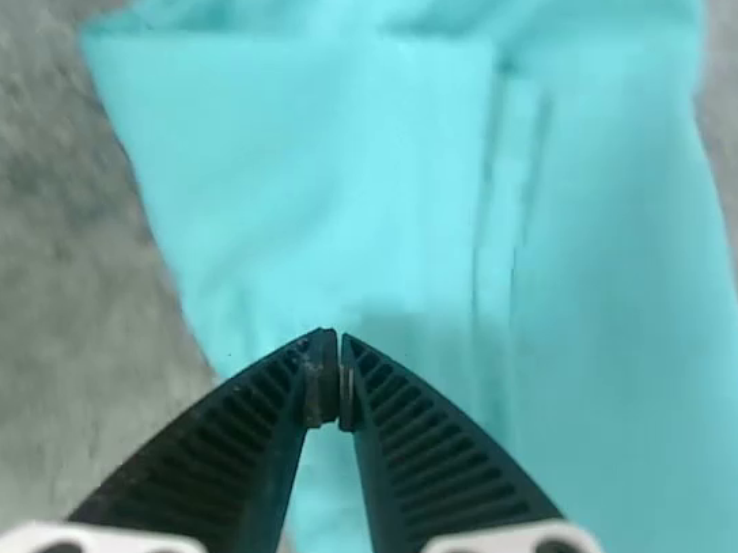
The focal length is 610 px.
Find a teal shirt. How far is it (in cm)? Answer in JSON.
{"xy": [443, 193], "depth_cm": 14.4}
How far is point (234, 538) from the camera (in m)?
0.077
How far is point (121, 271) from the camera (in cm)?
14.9
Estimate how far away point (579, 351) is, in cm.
16.0
